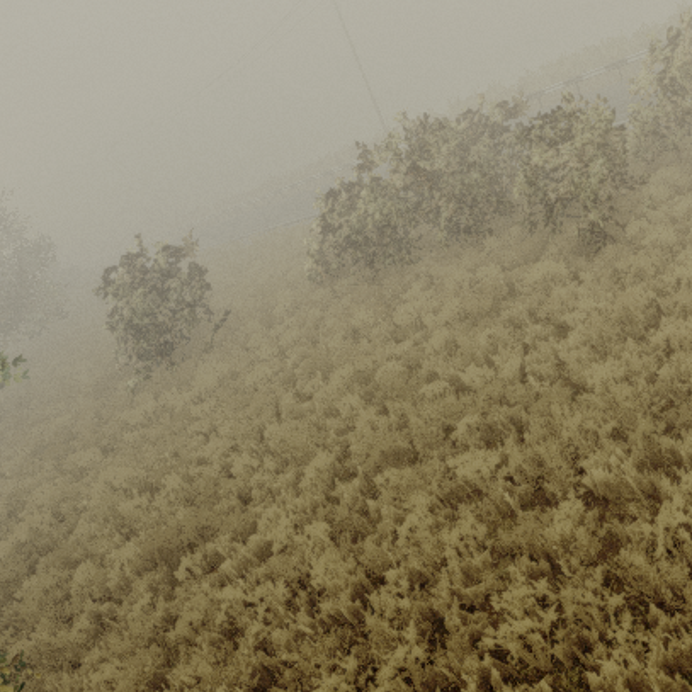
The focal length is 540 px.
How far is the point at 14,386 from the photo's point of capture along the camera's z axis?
2460 centimetres

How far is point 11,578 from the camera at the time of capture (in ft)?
33.2

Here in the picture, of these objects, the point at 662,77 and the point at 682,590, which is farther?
the point at 662,77

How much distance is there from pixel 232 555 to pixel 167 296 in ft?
31.3

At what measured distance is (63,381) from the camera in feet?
71.1

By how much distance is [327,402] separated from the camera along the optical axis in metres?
10.3

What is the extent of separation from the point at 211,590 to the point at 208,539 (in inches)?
38.5

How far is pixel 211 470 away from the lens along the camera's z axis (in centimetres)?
1002

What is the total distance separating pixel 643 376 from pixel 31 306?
96.1 feet

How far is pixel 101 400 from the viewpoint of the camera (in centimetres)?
1650

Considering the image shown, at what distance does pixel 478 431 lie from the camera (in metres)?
7.80

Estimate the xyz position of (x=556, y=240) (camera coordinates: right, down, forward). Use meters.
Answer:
(4.31, -2.16, 10.49)

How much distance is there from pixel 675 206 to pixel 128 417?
43.1 feet

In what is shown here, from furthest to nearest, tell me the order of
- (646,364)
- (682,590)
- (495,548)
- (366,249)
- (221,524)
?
(366,249) → (221,524) → (646,364) → (495,548) → (682,590)

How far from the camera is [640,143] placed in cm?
1163

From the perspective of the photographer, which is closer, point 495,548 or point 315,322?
point 495,548

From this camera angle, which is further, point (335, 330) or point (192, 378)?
point (192, 378)

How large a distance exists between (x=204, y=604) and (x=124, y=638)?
41.8 inches

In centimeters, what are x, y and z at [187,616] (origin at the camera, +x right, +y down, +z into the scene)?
(-176, 305, 703)

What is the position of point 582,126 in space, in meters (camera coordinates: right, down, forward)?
(4.66, -4.33, 9.80)

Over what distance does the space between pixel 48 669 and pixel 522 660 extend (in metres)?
6.23

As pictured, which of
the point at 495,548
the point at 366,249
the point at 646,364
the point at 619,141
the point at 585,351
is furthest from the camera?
the point at 366,249
